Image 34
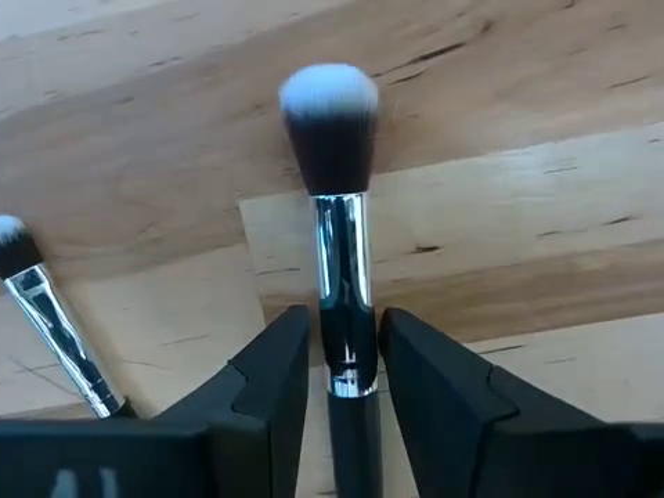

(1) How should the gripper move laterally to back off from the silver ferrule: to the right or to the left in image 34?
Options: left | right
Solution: right
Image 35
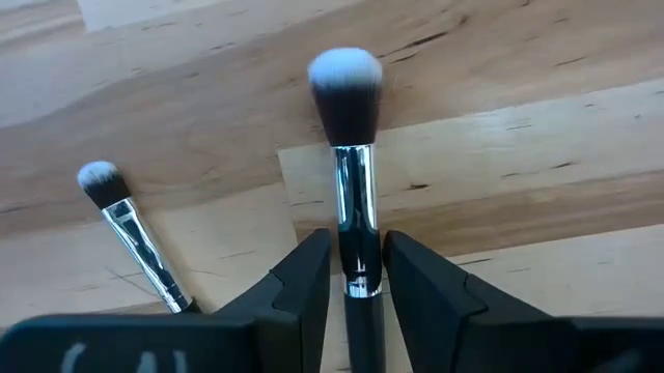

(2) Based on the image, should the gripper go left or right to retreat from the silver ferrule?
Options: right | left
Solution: right
